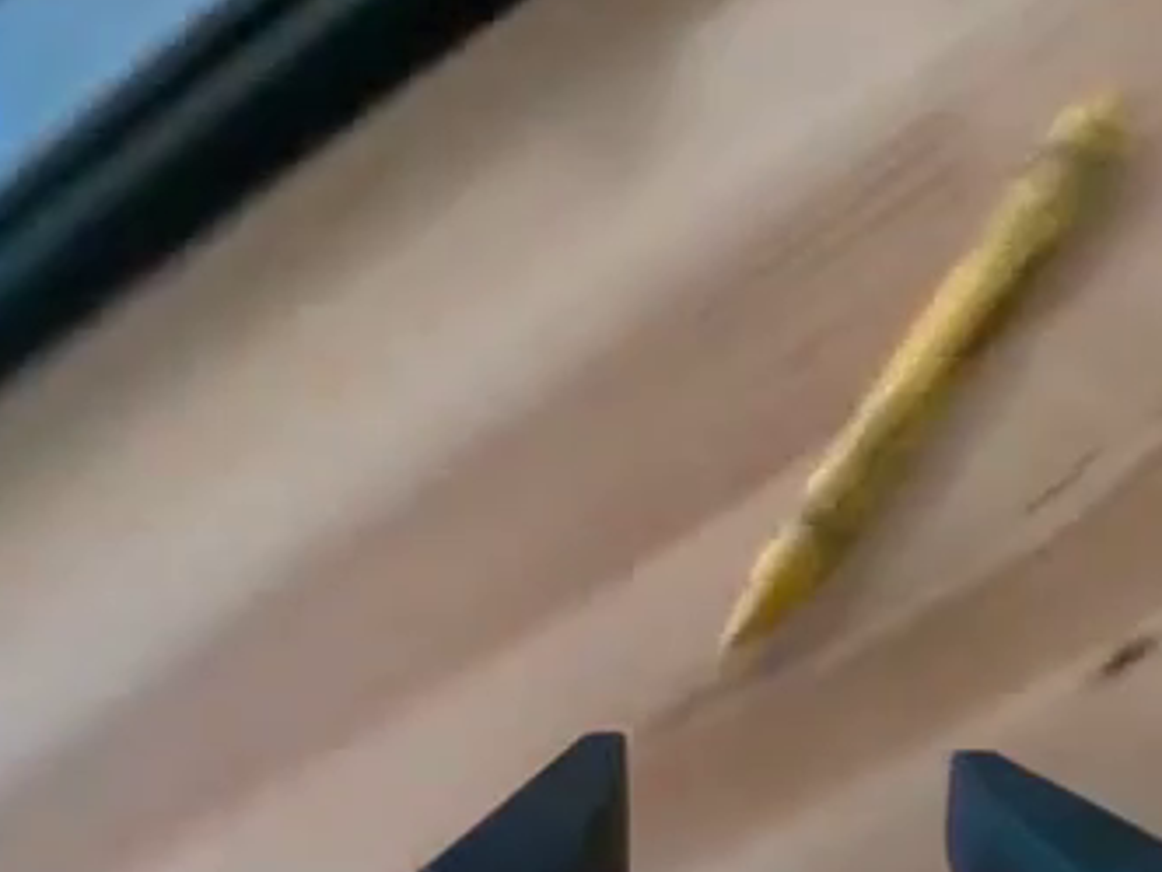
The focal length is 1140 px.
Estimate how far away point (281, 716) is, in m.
0.193
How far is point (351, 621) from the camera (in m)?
0.190
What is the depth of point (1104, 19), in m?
0.164
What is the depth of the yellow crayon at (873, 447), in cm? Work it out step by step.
True size ~ 9.7 cm
Opposite edges: (728, 652), (1118, 105)
Size in the image = sqrt((1118 - 728)**2 + (652 - 105)**2) = 672 px
Distance from the camera = focal length * true size / size in the image = 1140 * 9.7 / 672 = 16.5 cm
